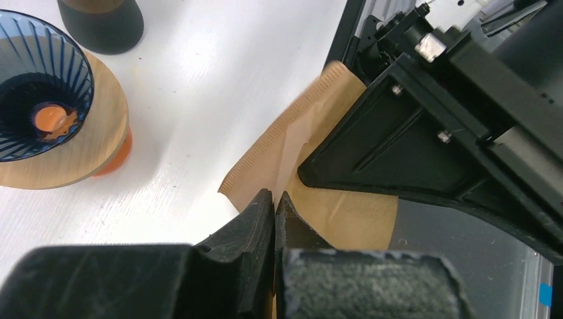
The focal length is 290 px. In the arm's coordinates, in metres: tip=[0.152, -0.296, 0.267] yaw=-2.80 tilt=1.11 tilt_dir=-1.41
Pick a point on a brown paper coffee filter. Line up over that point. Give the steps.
Brown paper coffee filter: pixel (350, 216)
Spot straight below the gripper: (221, 208)
Error right in the image ≈ 0.047 m
Error up in the image ≈ -0.011 m
Image right, in the arm's axes = (cos(yaw), sin(yaw)) = (cos(-2.80), sin(-2.80)) = (-0.942, -0.335)
Image up, in the arm's axes = (-sin(yaw), cos(yaw)) = (0.335, -0.942)
Move = error right · image right + error up · image up = 0.047 · (-0.942, -0.335) + (-0.011) · (0.335, -0.942) = (-0.048, -0.005) m
Target = tip + move = (0.152, -0.296) + (-0.048, -0.005) = (0.104, -0.301) m
Distance to move = √((-0.048)² + (-0.005)²) = 0.048 m
Already lined up (within 0.02 m)? 0.048 ≥ 0.02, so no
